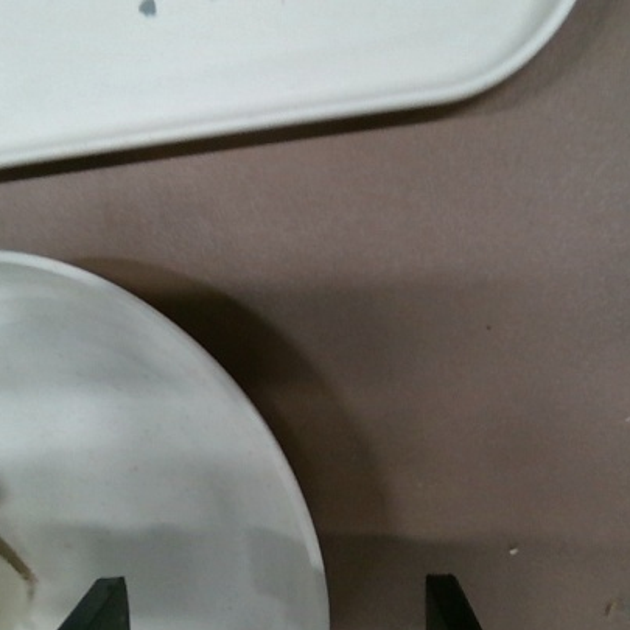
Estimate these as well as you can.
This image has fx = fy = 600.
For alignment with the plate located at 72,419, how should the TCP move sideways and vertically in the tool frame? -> The gripper is lined up with the plate located at 72,419 once it moves 6.9 centimeters to the left and 4.1 centimeters up.
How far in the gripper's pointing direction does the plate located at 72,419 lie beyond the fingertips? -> Along the tool axis, the plate located at 72,419 sits beyond the tool tip by 3.8 centimeters.
